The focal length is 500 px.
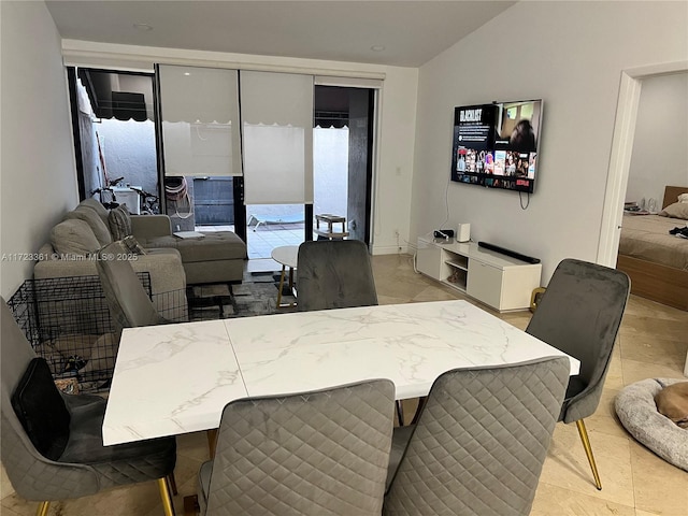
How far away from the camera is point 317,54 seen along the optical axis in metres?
5.63

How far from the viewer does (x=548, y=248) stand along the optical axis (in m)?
4.44

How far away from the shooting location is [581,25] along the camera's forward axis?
3951 mm

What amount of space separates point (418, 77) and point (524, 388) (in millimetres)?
5796

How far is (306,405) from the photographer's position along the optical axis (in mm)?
1029

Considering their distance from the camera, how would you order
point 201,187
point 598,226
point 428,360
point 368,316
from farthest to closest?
point 201,187
point 598,226
point 368,316
point 428,360

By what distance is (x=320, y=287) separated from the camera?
2.67 m

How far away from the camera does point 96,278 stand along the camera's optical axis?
3.29m

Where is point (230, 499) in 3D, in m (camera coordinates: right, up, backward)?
(-0.25, -0.54, -1.11)

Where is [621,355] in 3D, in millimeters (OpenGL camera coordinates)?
(1983, -694, -3559)

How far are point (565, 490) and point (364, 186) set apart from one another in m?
4.98

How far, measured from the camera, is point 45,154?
4012 mm

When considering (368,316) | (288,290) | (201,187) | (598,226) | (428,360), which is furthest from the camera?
(201,187)

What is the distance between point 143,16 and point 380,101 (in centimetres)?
291

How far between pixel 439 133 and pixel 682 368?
141 inches

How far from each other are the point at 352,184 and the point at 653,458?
4.96 m

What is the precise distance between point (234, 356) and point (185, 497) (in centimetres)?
70

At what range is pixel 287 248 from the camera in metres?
4.55

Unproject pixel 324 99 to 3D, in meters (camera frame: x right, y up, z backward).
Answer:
(-0.25, 1.99, -6.27)

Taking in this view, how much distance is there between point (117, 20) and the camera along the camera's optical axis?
14.8 ft

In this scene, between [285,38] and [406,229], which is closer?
[285,38]

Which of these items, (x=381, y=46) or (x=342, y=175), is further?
(x=342, y=175)
